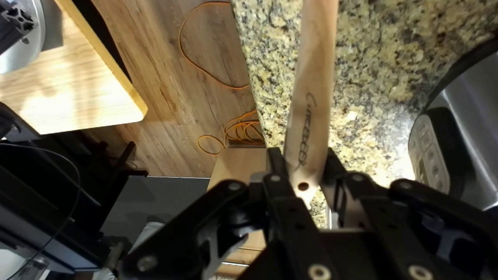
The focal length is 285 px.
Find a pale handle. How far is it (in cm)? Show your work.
Location: (312, 93)
Opposite edges: (291, 100), (330, 105)
Apparent size = √((330 − 291)² + (105 − 100)²) = 39 px
Actual size ≈ 2.0 cm
Distance = focal length × actual size ÷ apparent size = 285 × 2.0 ÷ 39 = 14.6 cm
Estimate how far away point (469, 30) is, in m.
0.287
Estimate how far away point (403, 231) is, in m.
0.087
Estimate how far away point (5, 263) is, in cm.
174.6
